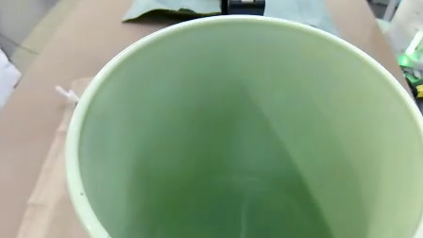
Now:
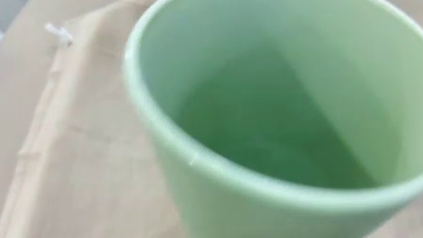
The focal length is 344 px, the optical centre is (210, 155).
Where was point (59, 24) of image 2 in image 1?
[68, 85]
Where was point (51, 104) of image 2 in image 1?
[57, 161]
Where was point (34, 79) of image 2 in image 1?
[43, 135]
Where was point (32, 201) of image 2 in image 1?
out of view
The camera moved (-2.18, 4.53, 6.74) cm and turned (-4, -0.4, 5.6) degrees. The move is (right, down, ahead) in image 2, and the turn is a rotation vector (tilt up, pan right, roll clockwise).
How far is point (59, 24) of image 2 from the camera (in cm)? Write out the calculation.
Match in image 1: (68, 85)
Lens distortion: too large to triangulate
Depth by eye ≈ 37.0 cm
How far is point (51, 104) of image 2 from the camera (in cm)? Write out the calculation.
Match in image 1: (57, 161)
Lens distortion: too large to triangulate
Depth by eye ≈ 29.1 cm
